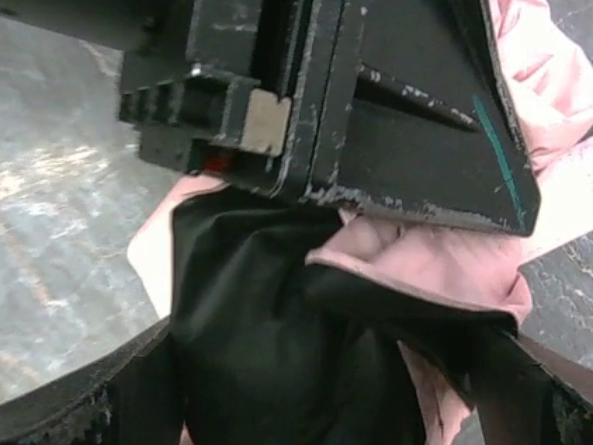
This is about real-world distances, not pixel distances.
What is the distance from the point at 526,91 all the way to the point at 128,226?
5.06 inches

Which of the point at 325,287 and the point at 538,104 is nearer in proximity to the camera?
the point at 325,287

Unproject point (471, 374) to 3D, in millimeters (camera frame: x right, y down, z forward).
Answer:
(45, 39, 138)

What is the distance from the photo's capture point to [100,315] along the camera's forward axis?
0.187 metres

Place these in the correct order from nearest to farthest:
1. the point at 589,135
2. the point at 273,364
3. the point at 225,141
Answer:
the point at 225,141 → the point at 273,364 → the point at 589,135

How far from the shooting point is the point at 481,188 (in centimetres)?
13.2

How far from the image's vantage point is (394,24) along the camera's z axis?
109mm

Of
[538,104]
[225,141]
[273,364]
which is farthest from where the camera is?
[538,104]

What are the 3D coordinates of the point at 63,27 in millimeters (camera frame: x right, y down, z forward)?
(-43, -36, 107)

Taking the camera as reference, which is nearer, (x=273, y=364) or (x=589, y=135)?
(x=273, y=364)

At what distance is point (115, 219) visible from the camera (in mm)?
187

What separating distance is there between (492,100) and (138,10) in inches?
3.11

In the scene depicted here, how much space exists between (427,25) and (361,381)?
7.6 centimetres

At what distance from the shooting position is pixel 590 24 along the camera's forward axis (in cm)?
18.4

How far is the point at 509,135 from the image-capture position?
13.4 cm

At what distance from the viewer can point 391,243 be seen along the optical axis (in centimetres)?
11.6

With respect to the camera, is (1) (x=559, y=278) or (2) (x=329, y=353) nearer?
(2) (x=329, y=353)

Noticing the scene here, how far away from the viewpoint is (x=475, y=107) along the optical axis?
0.126 metres

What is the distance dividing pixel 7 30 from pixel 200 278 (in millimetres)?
122

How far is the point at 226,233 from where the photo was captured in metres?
0.119

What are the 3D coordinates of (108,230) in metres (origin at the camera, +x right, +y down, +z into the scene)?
(-0.062, 0.003, 0.187)

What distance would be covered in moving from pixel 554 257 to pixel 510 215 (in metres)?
0.060

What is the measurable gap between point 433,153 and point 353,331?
0.141 feet
